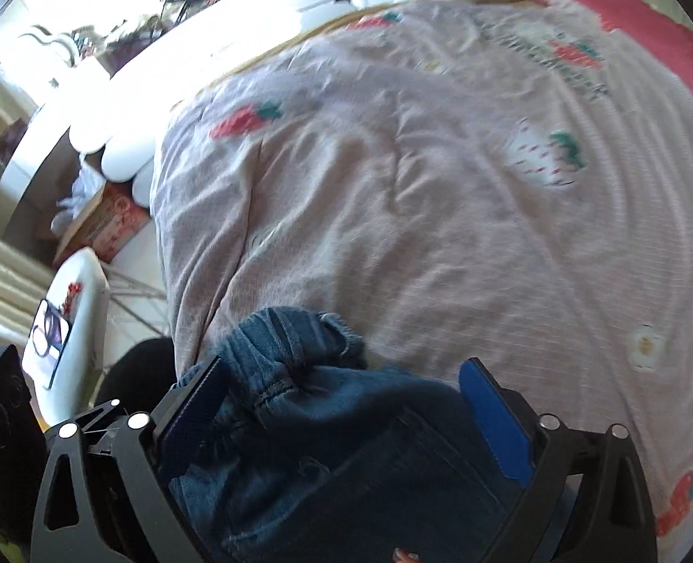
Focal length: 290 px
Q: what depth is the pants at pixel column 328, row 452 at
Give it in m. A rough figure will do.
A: 0.09 m
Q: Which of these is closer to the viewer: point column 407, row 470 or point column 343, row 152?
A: Point column 407, row 470
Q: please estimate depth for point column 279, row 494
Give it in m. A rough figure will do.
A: 0.09 m
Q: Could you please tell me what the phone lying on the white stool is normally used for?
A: Making calls and sending messages
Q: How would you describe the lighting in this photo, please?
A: Bright and overexposed at the upper left, dimmer elsewhere
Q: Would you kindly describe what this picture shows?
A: A gripper with blue pads is positioned over a blue denim garment on a bed covered with a strawberry-patterned sheet, with a phone on a white stool to the left.
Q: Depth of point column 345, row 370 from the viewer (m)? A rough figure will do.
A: 0.10 m
